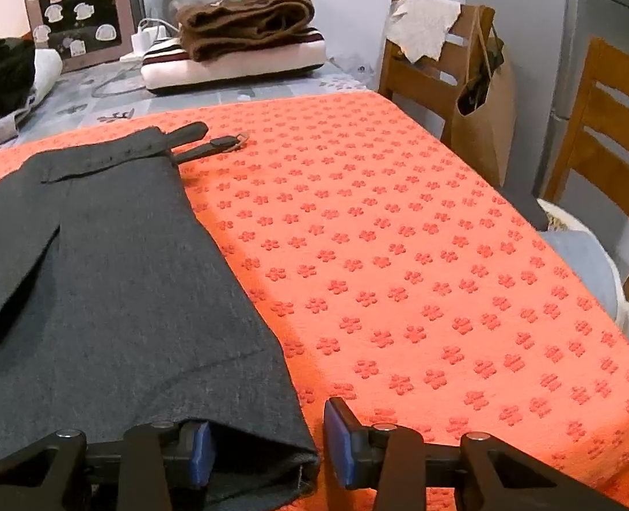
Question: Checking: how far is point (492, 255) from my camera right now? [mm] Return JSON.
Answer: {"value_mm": 270}

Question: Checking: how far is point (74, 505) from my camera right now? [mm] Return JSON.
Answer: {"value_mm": 58}

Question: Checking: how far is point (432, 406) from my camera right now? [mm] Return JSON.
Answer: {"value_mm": 182}

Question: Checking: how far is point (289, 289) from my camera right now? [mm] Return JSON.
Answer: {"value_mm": 244}

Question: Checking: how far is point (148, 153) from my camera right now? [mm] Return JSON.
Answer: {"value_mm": 336}

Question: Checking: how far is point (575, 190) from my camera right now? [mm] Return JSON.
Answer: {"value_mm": 1137}

